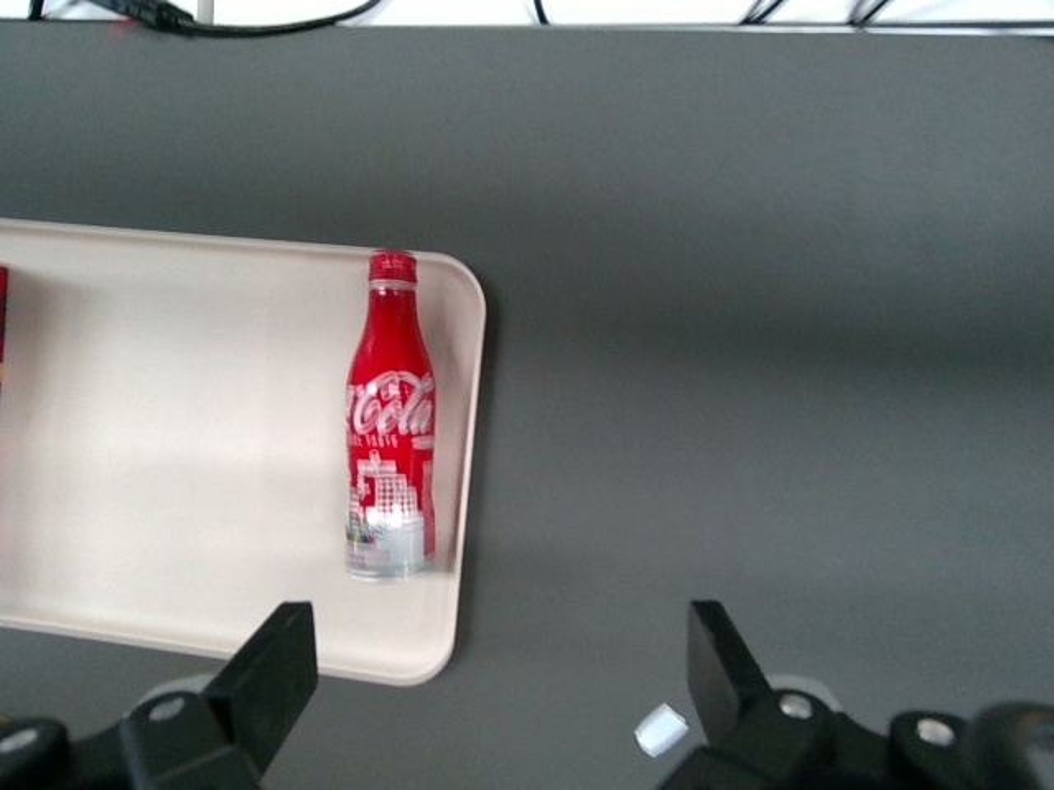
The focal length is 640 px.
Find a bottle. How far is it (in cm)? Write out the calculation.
Pixel: (389, 543)
Edge pixels: (391, 250), (391, 576)
Span in the image = 576 - 250 = 326 px
True span ≈ 18.9 cm
Depth = focal length · true span / span in the image = 640 · 18.9 / 326 = 37.1 cm
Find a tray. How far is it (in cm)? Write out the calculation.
Pixel: (173, 461)
Edge pixels: (212, 654), (244, 241)
Span in the image = √((244 - 212)² + (654 - 241)²) = 414 px
True span ≈ 27.1 cm
Depth = focal length · true span / span in the image = 640 · 27.1 / 414 = 41.9 cm
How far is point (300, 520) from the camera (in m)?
0.407
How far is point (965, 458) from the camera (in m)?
0.378
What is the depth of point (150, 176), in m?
0.421
